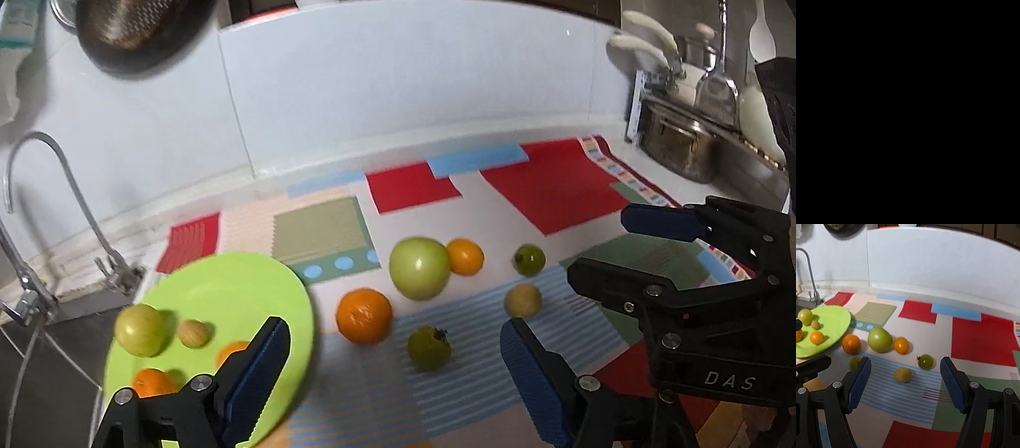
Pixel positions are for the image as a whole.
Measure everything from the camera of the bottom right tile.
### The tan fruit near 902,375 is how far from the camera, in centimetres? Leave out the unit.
19.6

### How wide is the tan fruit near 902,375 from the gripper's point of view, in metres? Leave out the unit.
0.030

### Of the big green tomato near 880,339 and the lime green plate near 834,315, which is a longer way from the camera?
lime green plate

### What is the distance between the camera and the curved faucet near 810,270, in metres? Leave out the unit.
0.379

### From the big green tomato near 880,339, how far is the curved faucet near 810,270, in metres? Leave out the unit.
0.423

